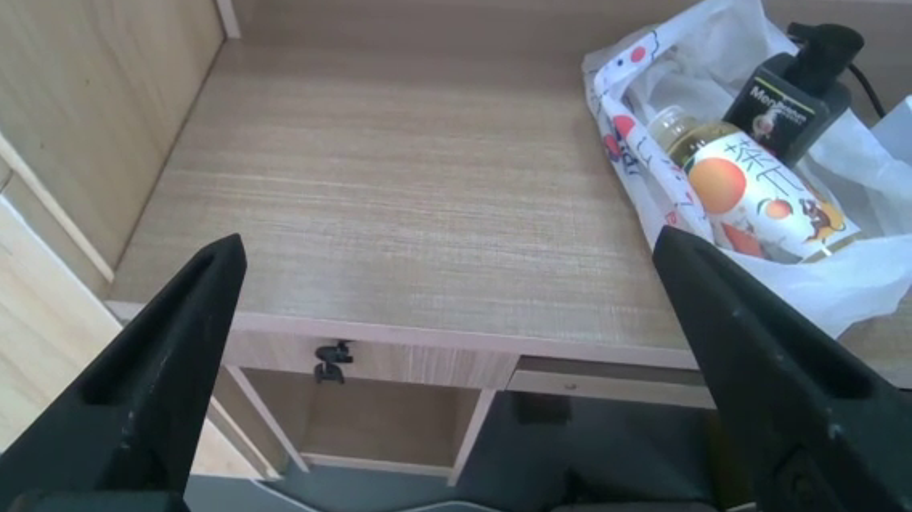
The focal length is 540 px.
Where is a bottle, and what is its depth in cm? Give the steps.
Location: (792, 101)
Endpoints: (770, 57), (835, 117)
Size in pixels = √((835 - 770)² + (117 - 57)²) = 88 px
Physical size ≈ 6.2 cm
Depth = focal length × physical size / size in pixels = 540 × 6.2 / 88 = 38.0 cm
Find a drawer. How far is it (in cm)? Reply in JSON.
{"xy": [392, 363], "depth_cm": 46.8}
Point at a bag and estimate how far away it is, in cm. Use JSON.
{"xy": [684, 61], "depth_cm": 51.6}
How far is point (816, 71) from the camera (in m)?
0.368
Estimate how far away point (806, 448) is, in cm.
8.1
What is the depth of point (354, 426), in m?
0.919
